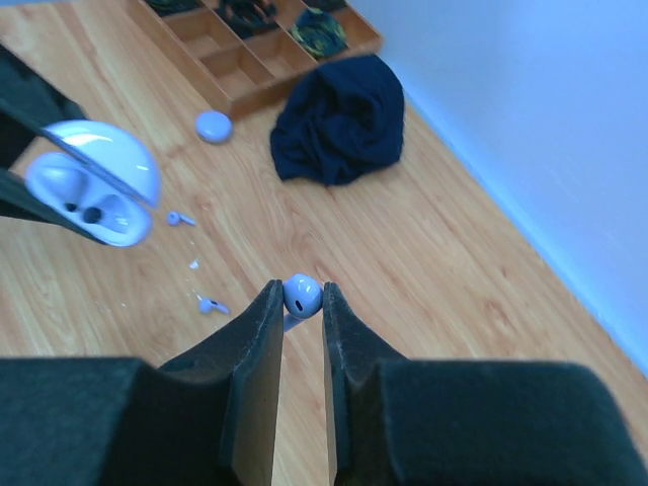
- Guess how far the case seen at (89, 186) is from the lens. Use inches.
- The depth is 6.1 in.
- Distance of the spot at pixel (591, 294) from camera < 56 in?
- Yes.
- What's the as-the-crow-flies distance from the spot at pixel (505, 271) to the spot at pixel (467, 225)? Use inches.
- Looks like 3.6 in.
- From the camera, how far is the spot at pixel (382, 96)? Use inches.
- Estimated at 20.7 in.
- how far the case seen at (89, 186) from the spot at pixel (533, 140)
Use inches.
- About 24.8 in, straight-line.
- Which one is more distant from the lens: the spot at pixel (533, 140) or the spot at pixel (243, 323)?
- My answer is the spot at pixel (533, 140).
